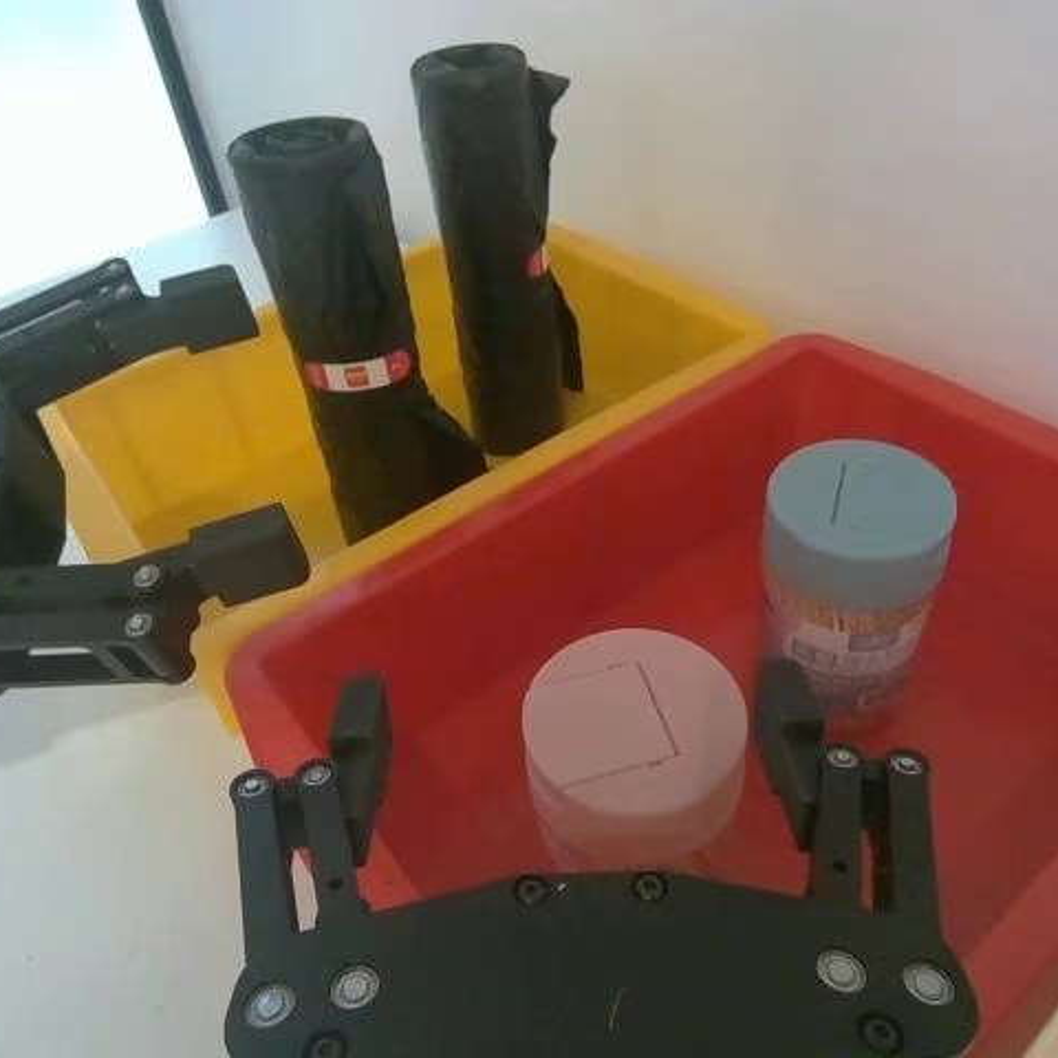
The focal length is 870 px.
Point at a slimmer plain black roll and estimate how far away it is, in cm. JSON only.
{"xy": [309, 175], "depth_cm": 22.7}
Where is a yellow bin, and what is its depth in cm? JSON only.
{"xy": [177, 441], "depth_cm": 36.4}
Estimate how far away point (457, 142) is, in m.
0.28
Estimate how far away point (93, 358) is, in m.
0.20
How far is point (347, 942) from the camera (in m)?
0.11
